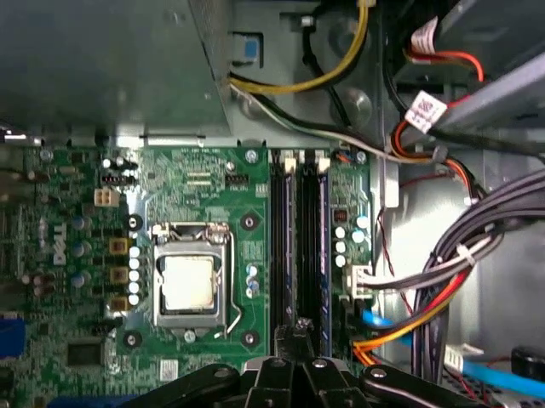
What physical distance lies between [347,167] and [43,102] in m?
0.17

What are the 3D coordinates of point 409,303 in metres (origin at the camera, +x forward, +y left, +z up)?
(0.212, -0.087, -0.060)

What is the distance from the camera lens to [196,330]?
8.37 inches

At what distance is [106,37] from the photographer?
10.4cm

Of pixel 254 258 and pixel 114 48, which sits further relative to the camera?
pixel 254 258

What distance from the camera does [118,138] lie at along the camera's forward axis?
22.8 centimetres

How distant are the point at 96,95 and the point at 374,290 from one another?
174 mm

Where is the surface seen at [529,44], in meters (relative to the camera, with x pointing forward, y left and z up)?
(0.180, -0.139, 0.089)

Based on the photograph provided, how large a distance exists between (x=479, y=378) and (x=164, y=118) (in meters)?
0.23

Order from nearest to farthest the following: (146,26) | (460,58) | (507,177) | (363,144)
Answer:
(146,26) < (460,58) < (507,177) < (363,144)

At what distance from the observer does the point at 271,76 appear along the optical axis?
0.24m

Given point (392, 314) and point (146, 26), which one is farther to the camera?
point (392, 314)

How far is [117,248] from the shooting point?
8.27 inches

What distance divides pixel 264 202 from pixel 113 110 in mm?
102

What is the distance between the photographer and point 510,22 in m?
0.16

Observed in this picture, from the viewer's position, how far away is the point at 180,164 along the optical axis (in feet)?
0.72

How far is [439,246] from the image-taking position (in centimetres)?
18.1

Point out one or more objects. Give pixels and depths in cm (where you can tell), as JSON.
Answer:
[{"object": "bundled cables", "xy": [478, 255]}, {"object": "green motherboard", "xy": [247, 178], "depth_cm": 21.8}, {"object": "processor socket", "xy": [187, 282], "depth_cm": 21.2}]
